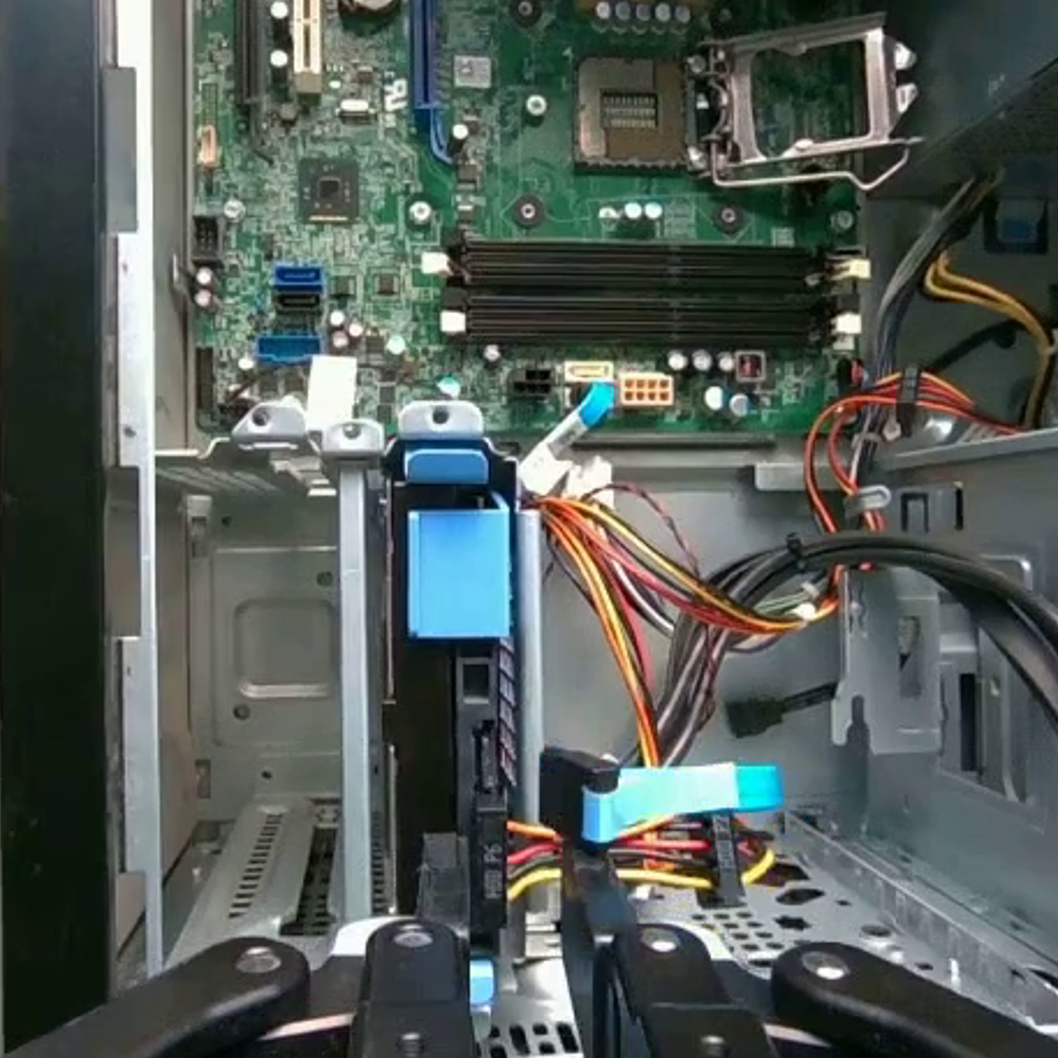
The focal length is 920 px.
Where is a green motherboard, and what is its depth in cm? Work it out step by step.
Location: (329, 174)
Edge pixels: (195, 197), (853, 197)
Apparent size = 853 - 195 = 658 px
Actual size ≈ 24.4 cm
Depth = focal length · actual size / apparent size = 920 · 24.4 / 658 = 34.1 cm
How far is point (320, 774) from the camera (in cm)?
34.0
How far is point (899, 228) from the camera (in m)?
0.355
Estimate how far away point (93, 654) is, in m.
0.166
